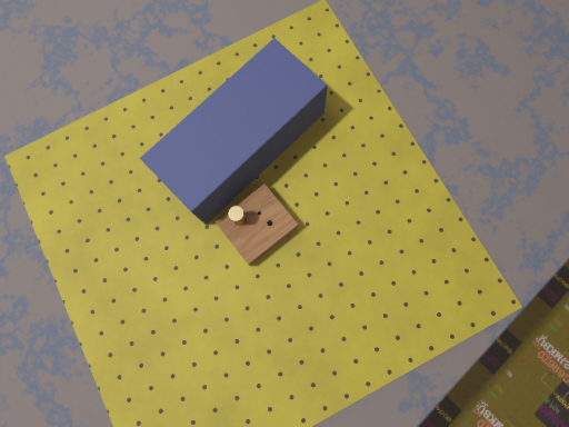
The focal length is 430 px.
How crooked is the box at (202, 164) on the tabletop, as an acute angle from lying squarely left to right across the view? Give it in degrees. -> 44
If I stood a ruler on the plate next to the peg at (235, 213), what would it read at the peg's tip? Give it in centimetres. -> 2.7
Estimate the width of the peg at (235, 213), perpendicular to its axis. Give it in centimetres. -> 1.4
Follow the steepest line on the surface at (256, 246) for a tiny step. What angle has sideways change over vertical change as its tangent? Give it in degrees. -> 90
